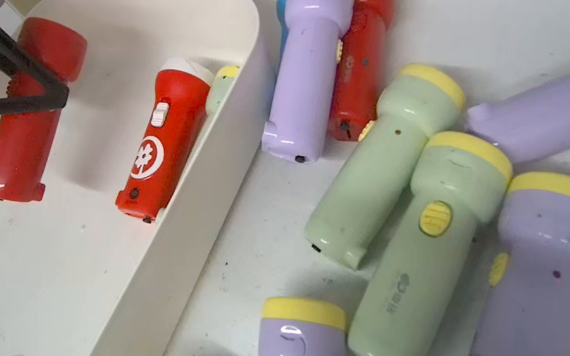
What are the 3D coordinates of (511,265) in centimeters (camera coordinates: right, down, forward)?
(10.3, 3.6, 21.3)

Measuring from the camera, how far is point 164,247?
0.757 feet

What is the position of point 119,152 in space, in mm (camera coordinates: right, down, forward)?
(-145, -22, 360)

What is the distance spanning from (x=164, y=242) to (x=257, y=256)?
0.076 meters

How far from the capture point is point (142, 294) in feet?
0.736

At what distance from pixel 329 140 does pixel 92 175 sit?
0.676 feet

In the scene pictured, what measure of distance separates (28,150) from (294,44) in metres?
0.193

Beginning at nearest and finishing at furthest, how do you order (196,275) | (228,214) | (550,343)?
(550,343), (196,275), (228,214)

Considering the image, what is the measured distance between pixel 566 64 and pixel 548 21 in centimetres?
3.6

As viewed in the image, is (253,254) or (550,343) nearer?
(550,343)

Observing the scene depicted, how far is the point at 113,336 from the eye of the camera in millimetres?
212

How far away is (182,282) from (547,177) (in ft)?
0.661

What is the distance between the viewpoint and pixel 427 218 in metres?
0.227

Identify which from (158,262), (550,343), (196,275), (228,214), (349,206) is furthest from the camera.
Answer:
(228,214)

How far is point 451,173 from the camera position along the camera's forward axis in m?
0.232

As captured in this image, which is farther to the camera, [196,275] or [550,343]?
[196,275]

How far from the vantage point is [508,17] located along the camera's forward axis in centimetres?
31.4

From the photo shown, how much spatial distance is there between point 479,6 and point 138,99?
29.2 centimetres

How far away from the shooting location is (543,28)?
30.3 centimetres

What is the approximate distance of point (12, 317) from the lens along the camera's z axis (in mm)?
319

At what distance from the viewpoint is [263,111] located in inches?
11.74

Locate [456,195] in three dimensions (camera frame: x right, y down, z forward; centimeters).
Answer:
(8.7, 0.7, 23.0)

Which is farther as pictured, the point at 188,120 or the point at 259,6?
the point at 259,6
